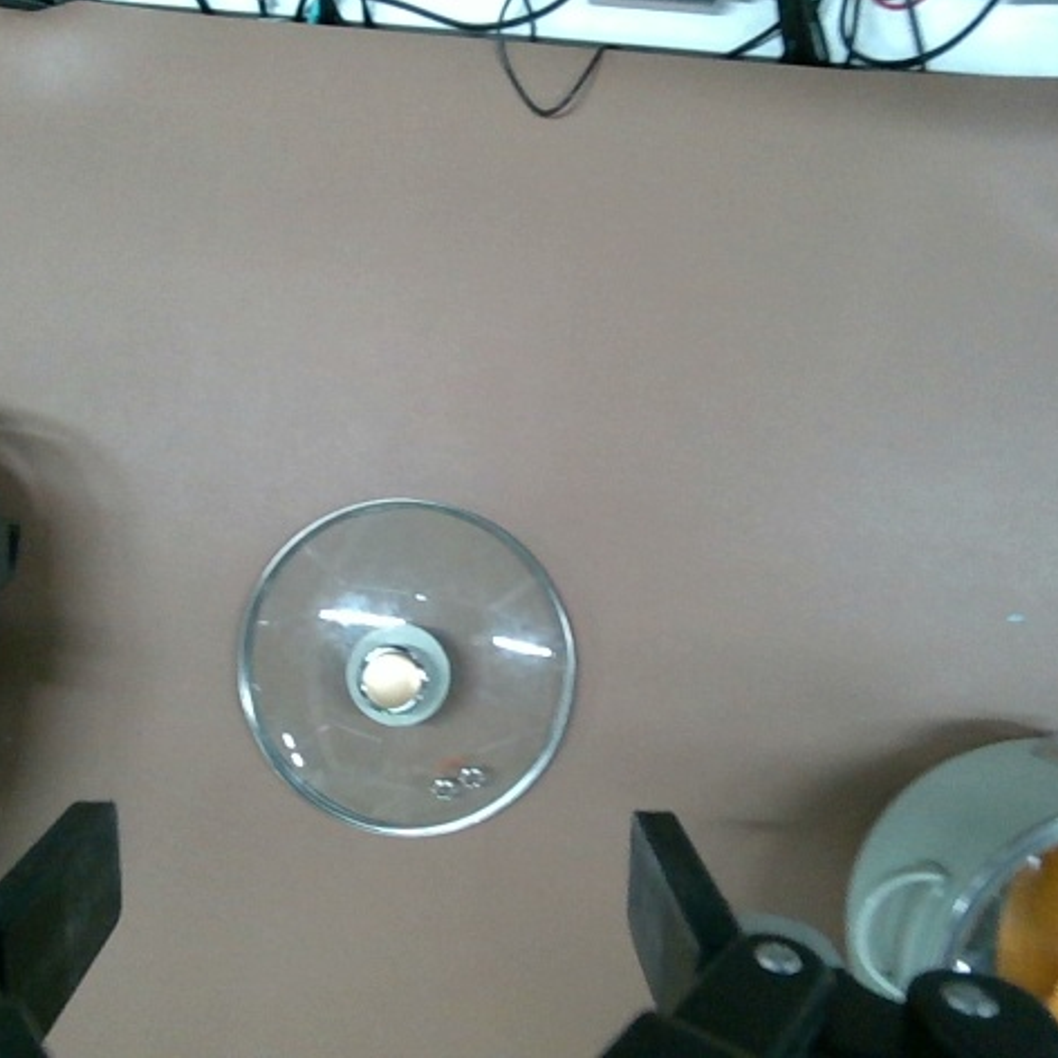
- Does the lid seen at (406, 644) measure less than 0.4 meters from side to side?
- Yes
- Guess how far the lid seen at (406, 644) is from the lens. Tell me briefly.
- I'd say 0.595 meters.
